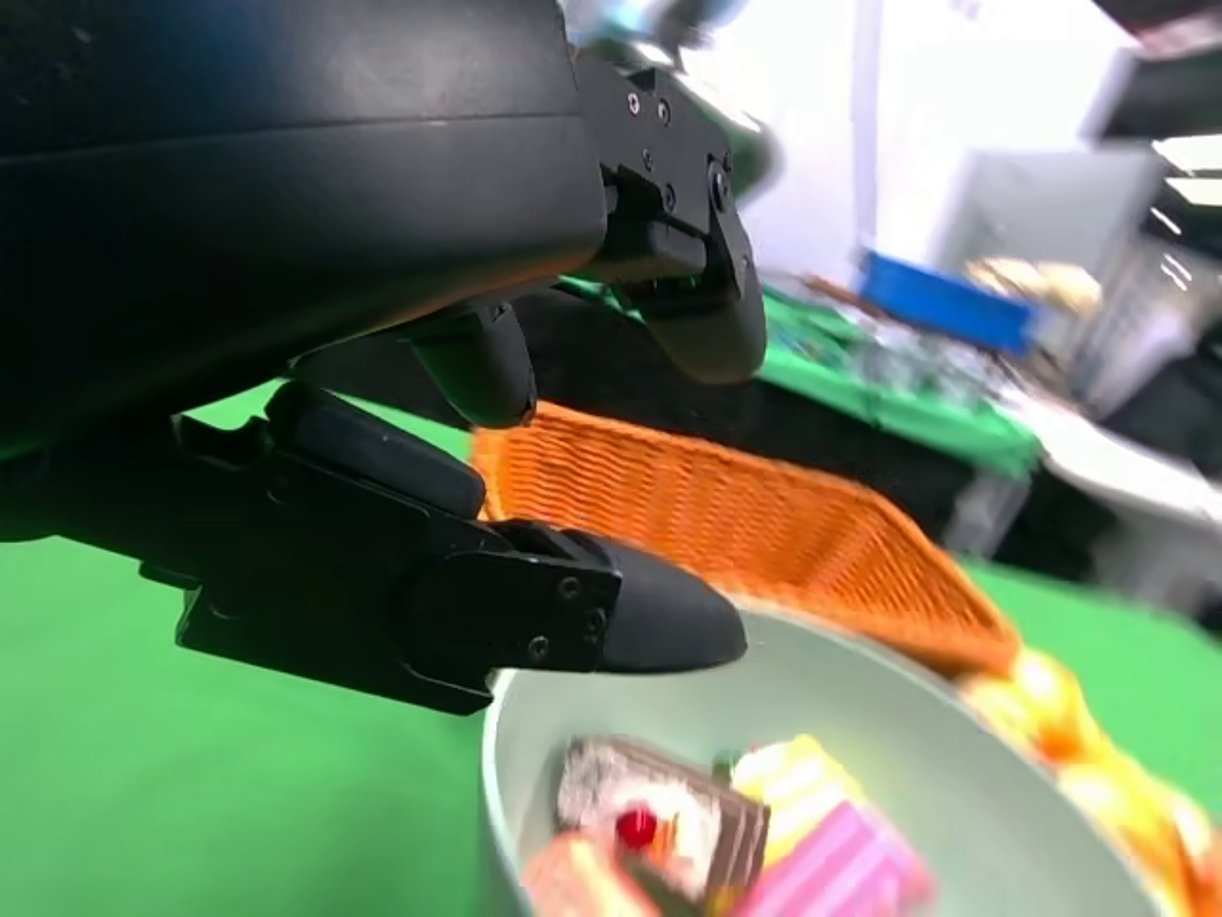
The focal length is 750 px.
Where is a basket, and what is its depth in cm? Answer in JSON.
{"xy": [778, 533], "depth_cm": 50.6}
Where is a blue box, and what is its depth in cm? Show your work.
Pixel: (944, 304)
Edges: (866, 278), (1027, 331)
Span in pixels = √((1027 − 866)² + (331 − 278)²) = 169 px
Real span ≈ 24.2 cm
Distance from the camera = focal length × real span ÷ span in pixels = 750 × 24.2 ÷ 169 = 107.4 cm
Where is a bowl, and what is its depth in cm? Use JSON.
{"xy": [1007, 849], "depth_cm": 25.3}
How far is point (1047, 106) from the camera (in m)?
2.01
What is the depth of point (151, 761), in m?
0.26
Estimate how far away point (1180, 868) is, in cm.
29.8
